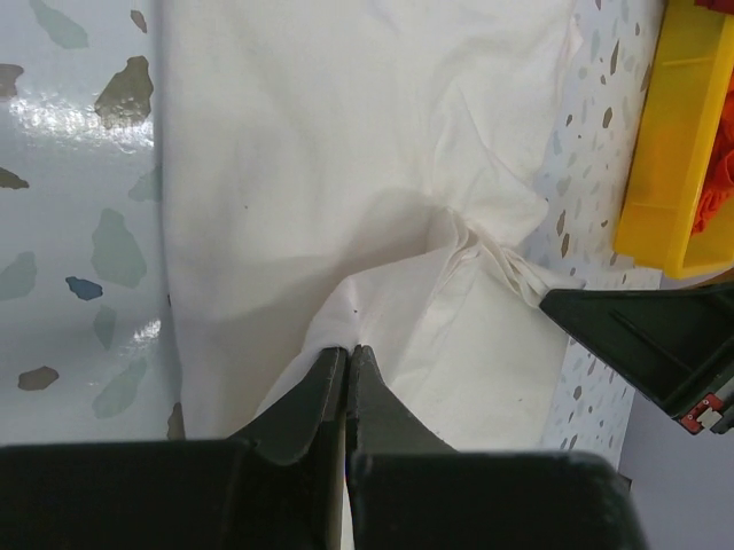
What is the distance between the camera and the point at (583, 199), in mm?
~373 millimeters
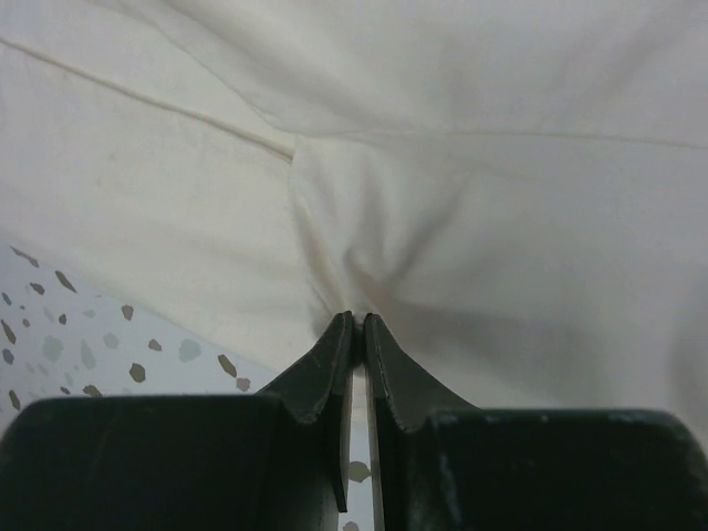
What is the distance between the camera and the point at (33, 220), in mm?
~249 millimeters
